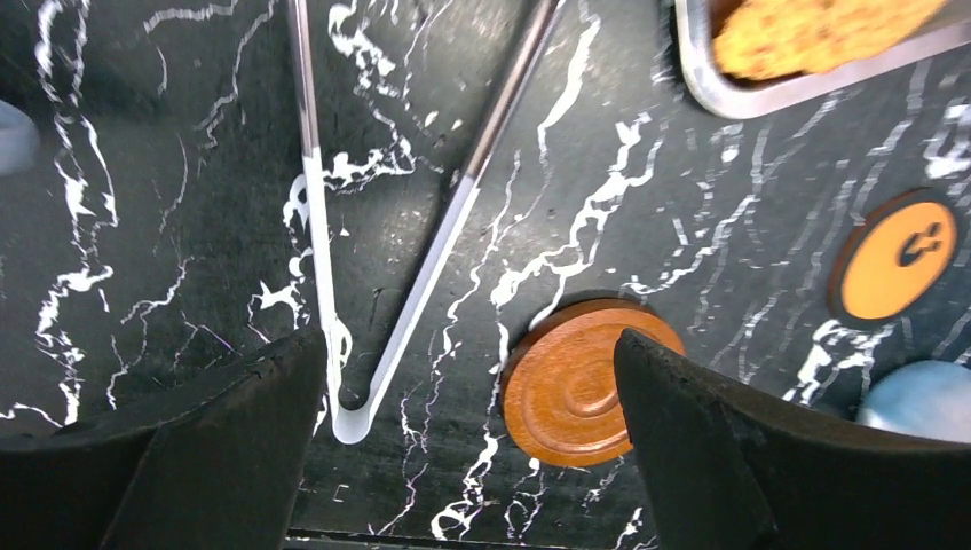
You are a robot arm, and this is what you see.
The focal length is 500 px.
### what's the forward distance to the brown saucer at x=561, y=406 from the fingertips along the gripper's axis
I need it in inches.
1.7 in

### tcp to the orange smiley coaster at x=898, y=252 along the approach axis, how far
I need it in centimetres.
11.6 cm

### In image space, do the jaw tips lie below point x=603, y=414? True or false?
false

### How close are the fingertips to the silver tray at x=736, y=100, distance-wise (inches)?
6.9 in

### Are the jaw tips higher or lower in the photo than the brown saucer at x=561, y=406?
higher

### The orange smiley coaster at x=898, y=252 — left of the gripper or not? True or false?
false

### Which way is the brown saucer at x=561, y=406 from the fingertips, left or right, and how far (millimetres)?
51 mm right

